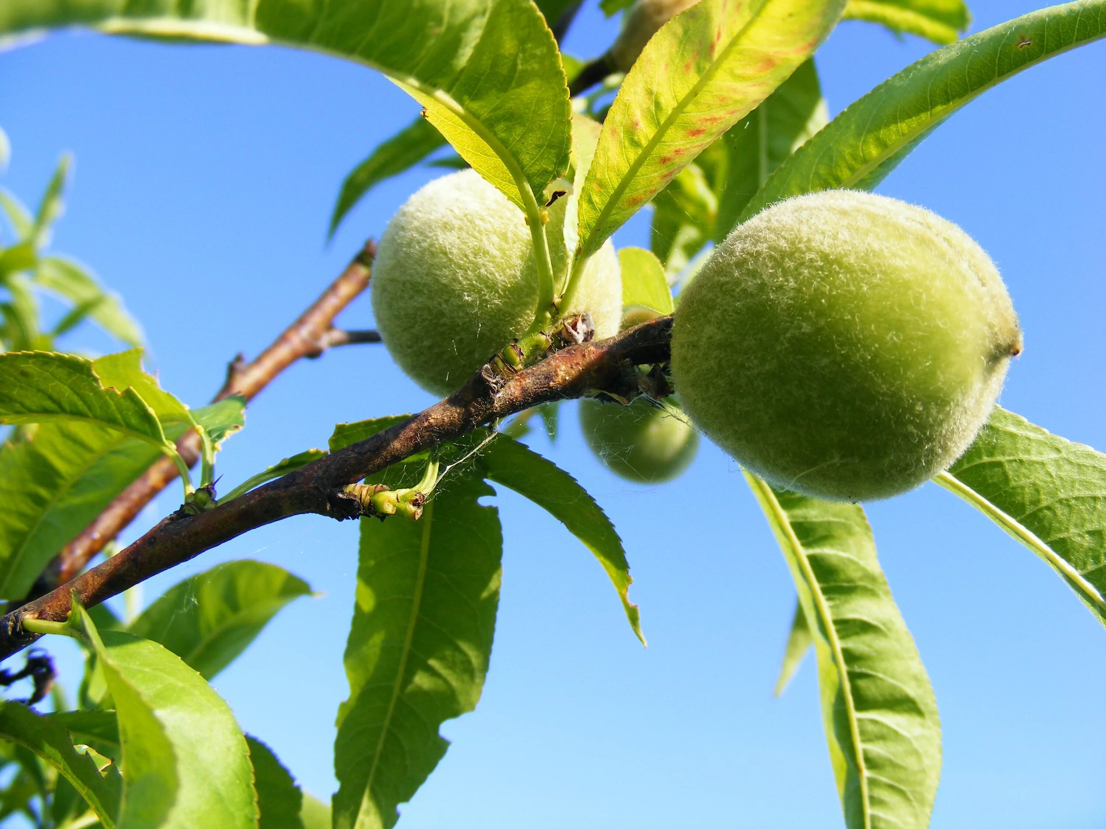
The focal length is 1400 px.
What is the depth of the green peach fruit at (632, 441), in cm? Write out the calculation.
Opposite edges: (583, 435), (699, 435)
Actual span ≈ 2.1 cm
Span in pixels = 699 - 583 = 116 px
Distance from the camera = focal length * actual span / span in pixels = 1400 * 2.1 / 116 = 25.3 cm
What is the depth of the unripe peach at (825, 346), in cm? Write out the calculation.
Opposite edges: (670, 346), (1021, 346)
Actual span ≈ 4.2 cm
Span in pixels = 1021 - 670 = 351 px
Distance from the camera = focal length * actual span / span in pixels = 1400 * 4.2 / 351 = 16.8 cm
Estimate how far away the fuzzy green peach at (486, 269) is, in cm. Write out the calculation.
Opposite edges: (371, 281), (621, 281)
Actual span ≈ 3.5 cm
Span in pixels = 621 - 371 = 250 px
Distance from the camera = focal length * actual span / span in pixels = 1400 * 3.5 / 250 = 19.6 cm
